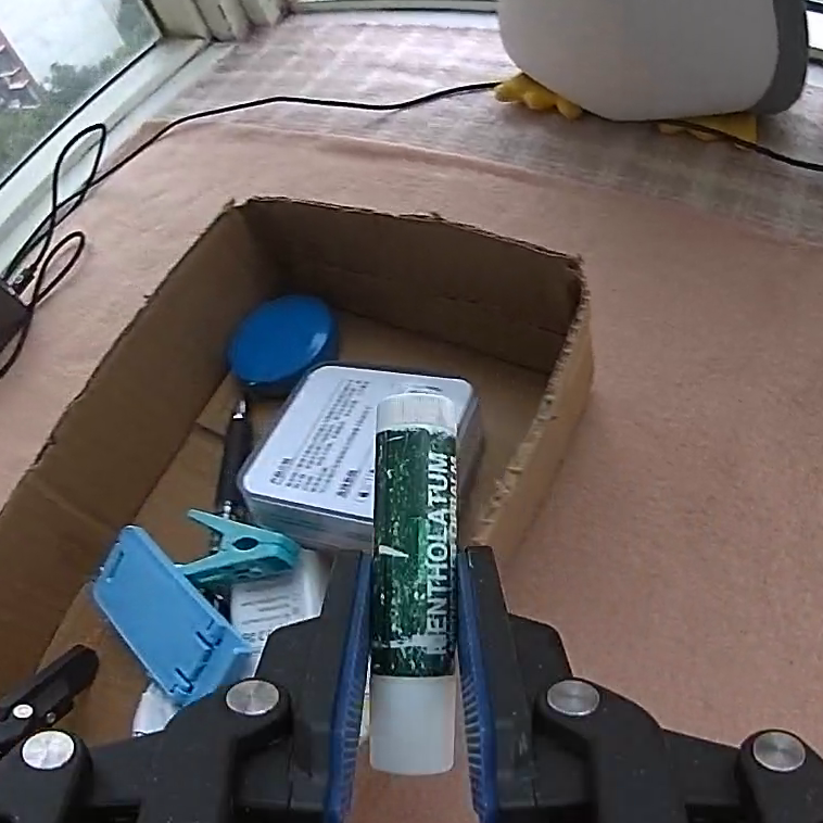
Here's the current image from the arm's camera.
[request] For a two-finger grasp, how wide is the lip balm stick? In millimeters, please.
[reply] about 14 mm
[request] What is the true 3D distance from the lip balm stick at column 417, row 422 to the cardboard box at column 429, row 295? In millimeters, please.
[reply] about 152 mm
